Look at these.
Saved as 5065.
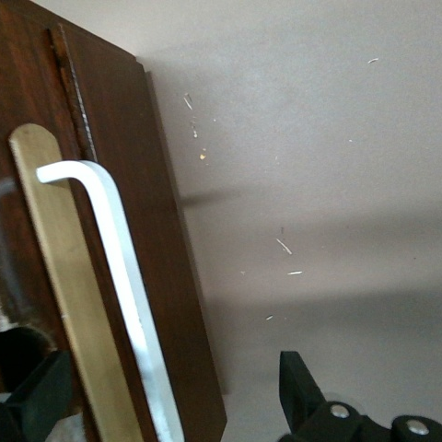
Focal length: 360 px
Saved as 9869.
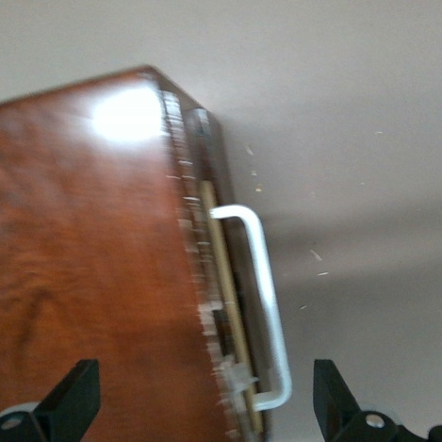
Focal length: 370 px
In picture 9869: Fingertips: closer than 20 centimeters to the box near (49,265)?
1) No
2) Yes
2)
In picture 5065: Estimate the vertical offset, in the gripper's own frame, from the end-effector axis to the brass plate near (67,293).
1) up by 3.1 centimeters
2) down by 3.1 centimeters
1)
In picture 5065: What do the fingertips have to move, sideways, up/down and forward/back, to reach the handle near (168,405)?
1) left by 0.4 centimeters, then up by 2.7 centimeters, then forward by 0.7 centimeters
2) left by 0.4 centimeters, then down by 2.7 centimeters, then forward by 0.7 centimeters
2)
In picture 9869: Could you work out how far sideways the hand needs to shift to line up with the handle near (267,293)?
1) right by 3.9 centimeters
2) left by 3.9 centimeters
1)
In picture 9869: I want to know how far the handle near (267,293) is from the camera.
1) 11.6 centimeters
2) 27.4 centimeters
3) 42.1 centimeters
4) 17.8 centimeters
2)
